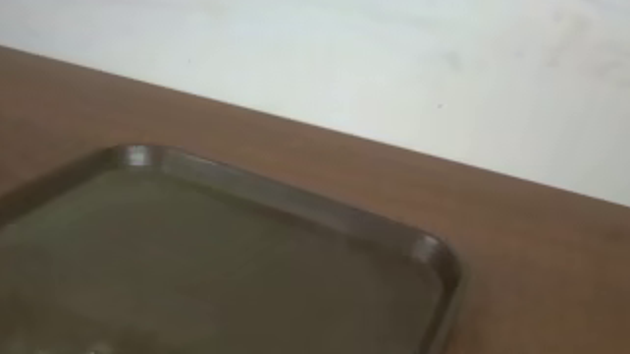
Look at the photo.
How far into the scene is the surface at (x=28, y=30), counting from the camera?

73cm

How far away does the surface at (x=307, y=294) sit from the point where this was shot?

41cm

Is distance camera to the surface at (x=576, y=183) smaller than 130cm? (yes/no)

yes

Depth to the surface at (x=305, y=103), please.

66cm

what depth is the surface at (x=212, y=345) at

35cm

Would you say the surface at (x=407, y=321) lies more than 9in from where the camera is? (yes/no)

yes

